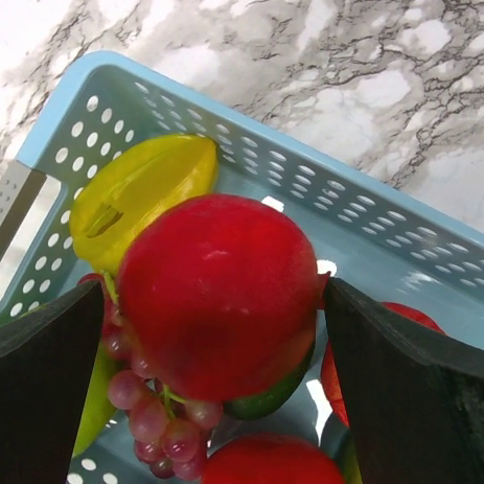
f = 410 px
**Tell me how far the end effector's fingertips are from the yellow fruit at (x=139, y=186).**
8.2 cm

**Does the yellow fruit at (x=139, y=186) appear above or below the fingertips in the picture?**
above

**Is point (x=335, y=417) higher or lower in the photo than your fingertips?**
lower

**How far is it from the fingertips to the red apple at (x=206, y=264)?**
2.9 cm

